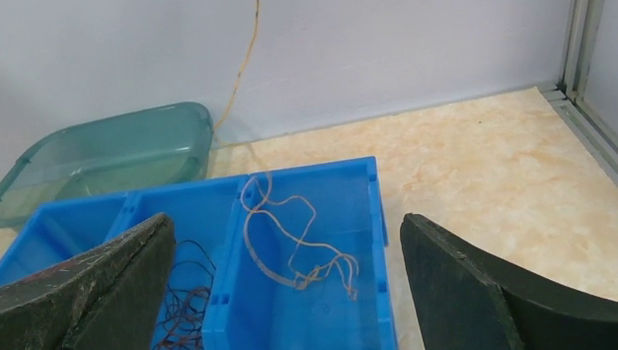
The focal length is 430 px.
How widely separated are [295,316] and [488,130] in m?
0.397

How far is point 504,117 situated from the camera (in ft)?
2.157

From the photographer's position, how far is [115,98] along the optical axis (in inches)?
29.29

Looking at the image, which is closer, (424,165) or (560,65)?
(424,165)

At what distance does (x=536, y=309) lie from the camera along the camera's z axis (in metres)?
0.069

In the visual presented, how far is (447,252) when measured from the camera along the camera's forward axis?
107mm

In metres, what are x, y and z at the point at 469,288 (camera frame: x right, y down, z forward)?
(0.035, 0.025, 0.094)

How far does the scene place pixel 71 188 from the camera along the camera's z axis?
78.6cm

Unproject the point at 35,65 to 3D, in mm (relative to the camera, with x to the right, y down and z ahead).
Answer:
(-464, -186, 702)

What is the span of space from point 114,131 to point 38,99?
138mm

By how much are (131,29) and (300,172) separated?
1.284 ft

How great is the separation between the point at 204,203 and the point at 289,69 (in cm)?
29.2

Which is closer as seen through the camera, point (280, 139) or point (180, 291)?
point (180, 291)

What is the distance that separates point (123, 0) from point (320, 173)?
1.377 ft

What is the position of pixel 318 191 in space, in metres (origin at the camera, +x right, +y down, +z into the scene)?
(0.011, 0.020, 0.511)

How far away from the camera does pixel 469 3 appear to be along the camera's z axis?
639 millimetres

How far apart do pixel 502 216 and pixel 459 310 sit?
468mm

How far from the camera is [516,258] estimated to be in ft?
1.563

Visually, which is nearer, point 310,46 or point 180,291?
point 180,291

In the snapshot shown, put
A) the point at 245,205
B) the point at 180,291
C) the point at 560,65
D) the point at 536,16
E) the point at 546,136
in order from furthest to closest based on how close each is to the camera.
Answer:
the point at 560,65
the point at 536,16
the point at 546,136
the point at 180,291
the point at 245,205

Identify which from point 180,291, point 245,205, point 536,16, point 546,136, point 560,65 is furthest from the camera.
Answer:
point 560,65

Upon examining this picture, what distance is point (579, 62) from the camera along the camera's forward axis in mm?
672

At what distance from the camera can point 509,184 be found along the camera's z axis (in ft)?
1.823
